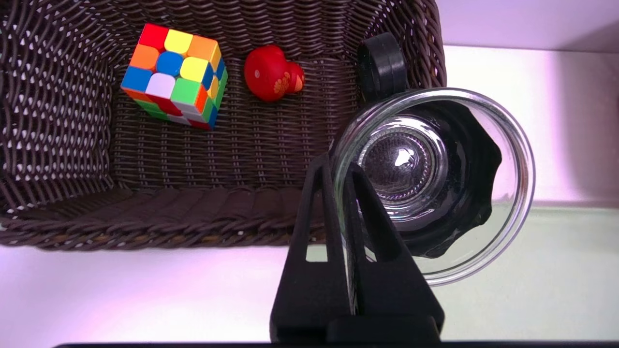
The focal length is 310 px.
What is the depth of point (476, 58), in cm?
32.8
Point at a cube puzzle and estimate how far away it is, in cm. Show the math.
Location: (175, 80)
Opposite edges: (129, 64), (224, 88)
Span in pixels = sqrt((224 - 129)^2 + (88 - 64)^2) = 98 px
Real span: about 7.4 cm
Depth = focal length * real span / span in pixels = 310 * 7.4 / 98 = 23.4 cm
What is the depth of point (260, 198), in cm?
24.6
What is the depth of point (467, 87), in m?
0.321
